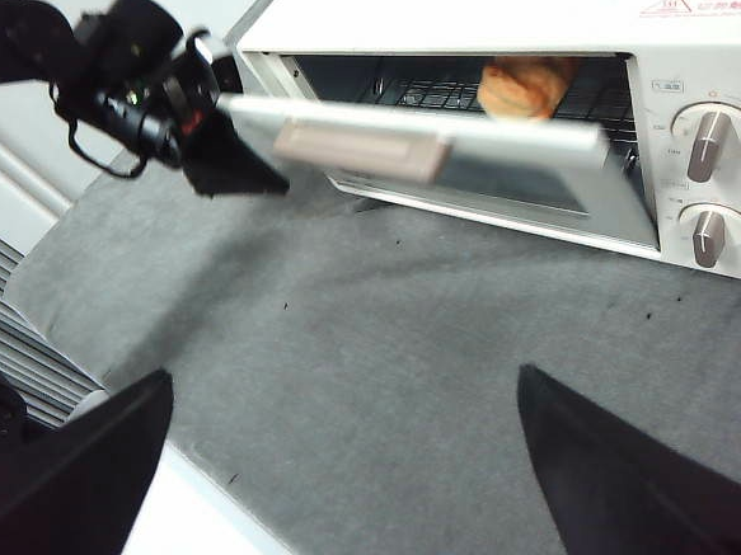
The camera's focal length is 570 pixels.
The gripper, to aim squarely at the red warning sticker near x=722, y=1, must move in the image up.
To reach the red warning sticker near x=722, y=1, the hand has to go right.
The axial distance from the jaws to the red warning sticker near x=722, y=1 is 16.4 cm.
